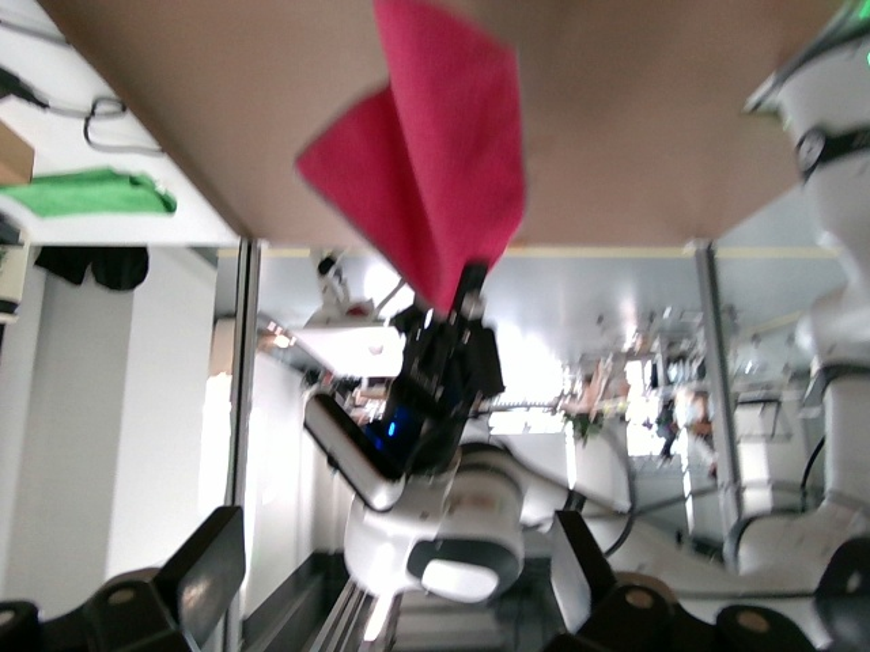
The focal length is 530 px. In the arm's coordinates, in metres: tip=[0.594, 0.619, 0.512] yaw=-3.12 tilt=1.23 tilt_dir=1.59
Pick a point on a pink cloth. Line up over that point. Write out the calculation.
Pink cloth: pixel (430, 213)
Going straight down, the gripper lands: above the image
Error right in the image ≈ 0.006 m
Error up in the image ≈ -0.242 m
Image right, in the arm's axes = (cos(yaw), sin(yaw)) = (cos(-3.12), sin(-3.12)) = (-1.000, -0.022)
Image up, in the arm's axes = (-sin(yaw), cos(yaw)) = (0.022, -1.000)
Move = error right · image right + error up · image up = 0.006 · (-1.000, -0.022) + (-0.242) · (0.022, -1.000) = (-0.011, 0.242) m
Goal = tip + move = (0.594, 0.619) + (-0.011, 0.242) = (0.583, 0.861) m
Length of the move = √((-0.011)² + 0.242²) = 0.242 m
Already lined up (within 0.02 m)? 0.242 ≥ 0.02, so no
